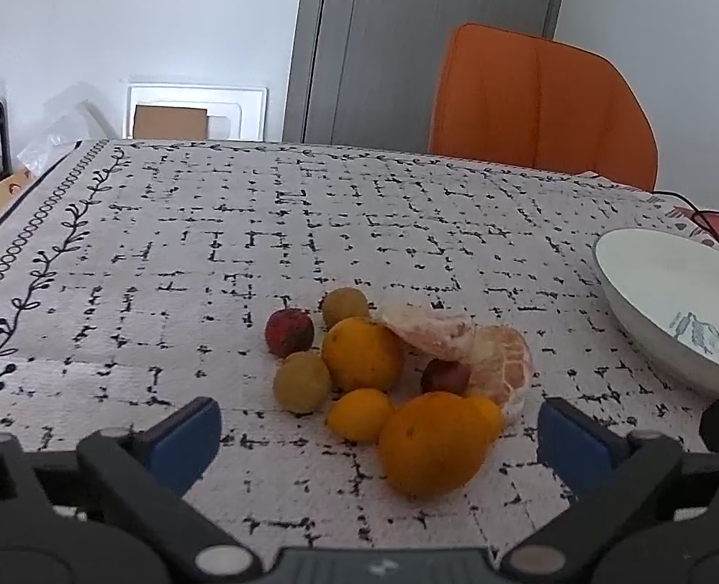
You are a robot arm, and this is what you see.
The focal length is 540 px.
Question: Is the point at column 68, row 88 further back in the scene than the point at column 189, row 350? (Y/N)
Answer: Y

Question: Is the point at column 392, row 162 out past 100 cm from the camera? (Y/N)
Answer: N

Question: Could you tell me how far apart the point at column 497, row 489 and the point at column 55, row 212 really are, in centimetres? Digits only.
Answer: 34.9

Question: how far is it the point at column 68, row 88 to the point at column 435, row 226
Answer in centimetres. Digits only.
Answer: 162.5

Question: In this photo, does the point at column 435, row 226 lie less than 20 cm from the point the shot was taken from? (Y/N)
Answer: N

